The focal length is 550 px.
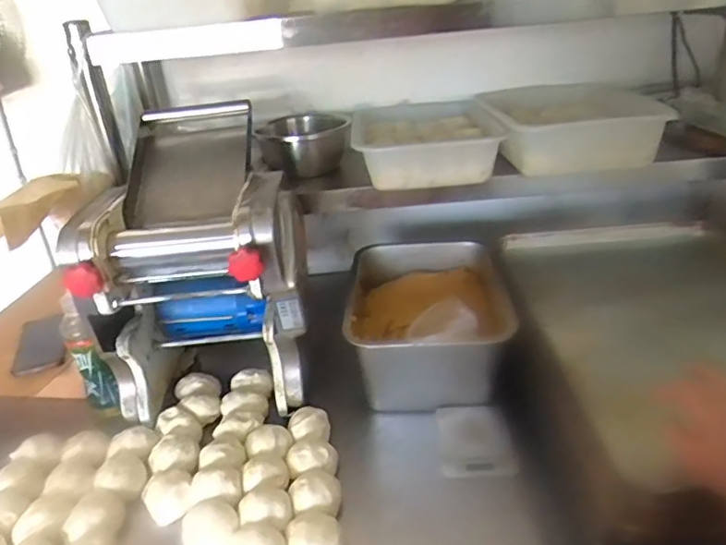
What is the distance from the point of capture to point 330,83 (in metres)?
1.25

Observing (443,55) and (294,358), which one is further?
(443,55)

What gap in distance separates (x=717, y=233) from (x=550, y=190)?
315 millimetres

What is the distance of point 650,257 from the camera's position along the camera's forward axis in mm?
1112

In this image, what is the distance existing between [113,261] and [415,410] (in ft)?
1.68

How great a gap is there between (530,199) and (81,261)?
2.775 ft

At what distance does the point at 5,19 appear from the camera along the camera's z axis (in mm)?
1064

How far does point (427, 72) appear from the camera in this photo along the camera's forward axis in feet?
3.92

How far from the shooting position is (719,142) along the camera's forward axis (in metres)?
1.04

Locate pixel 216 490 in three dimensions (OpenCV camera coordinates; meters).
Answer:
(-0.193, 0.287, 0.728)

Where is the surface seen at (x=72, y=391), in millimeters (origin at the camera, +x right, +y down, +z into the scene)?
(-525, 214, 994)

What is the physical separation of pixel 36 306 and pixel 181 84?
523 mm

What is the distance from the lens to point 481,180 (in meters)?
0.94

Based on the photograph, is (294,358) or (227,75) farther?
(227,75)

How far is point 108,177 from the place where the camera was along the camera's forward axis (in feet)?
2.98

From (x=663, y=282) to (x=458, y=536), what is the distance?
69.4 centimetres

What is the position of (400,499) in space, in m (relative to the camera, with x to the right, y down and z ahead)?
(0.056, 0.338, 0.822)

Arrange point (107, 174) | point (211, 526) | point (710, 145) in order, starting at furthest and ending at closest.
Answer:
point (710, 145)
point (107, 174)
point (211, 526)

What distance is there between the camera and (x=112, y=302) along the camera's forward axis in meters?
0.76

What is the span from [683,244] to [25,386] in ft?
4.01

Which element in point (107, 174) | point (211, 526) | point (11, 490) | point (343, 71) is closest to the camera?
point (211, 526)

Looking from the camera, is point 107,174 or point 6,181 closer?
point 107,174

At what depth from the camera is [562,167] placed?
1000 millimetres
